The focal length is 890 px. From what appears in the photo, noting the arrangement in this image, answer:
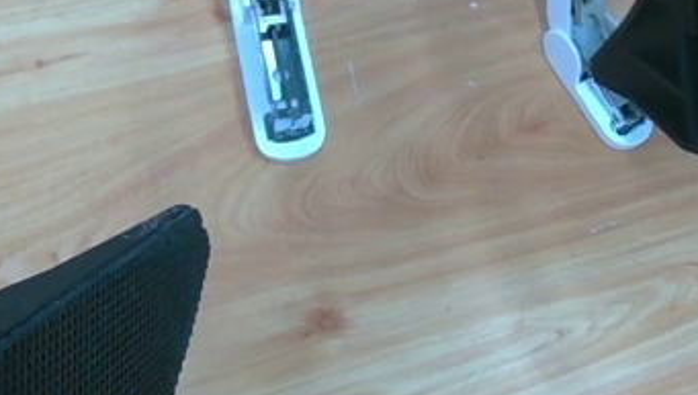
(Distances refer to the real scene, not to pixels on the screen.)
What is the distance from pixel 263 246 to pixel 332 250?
1.12 inches

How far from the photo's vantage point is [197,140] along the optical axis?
38.1 centimetres

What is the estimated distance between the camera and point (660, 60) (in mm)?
328

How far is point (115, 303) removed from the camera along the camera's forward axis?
0.118 meters

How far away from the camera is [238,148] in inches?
15.07

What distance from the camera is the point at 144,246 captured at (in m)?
0.128

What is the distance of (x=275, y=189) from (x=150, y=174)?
0.166 ft

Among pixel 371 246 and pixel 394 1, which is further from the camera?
pixel 394 1

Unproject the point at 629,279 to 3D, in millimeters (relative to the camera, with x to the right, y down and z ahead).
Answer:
(126, 37, 388)

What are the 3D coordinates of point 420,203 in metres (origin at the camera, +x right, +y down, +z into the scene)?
(0.032, 0.002, 0.386)

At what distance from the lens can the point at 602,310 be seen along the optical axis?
1.259ft

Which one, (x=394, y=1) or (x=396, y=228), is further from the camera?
(x=394, y=1)

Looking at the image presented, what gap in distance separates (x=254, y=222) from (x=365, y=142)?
58mm

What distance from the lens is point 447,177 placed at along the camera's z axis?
0.390 meters

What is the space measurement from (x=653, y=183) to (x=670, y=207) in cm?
1.4

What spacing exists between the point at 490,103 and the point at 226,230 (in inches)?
5.10

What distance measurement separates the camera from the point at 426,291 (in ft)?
1.238

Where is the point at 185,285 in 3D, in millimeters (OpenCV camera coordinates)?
(-25, 13, 145)

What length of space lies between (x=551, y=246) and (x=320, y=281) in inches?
4.03

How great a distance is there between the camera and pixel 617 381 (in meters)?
0.376
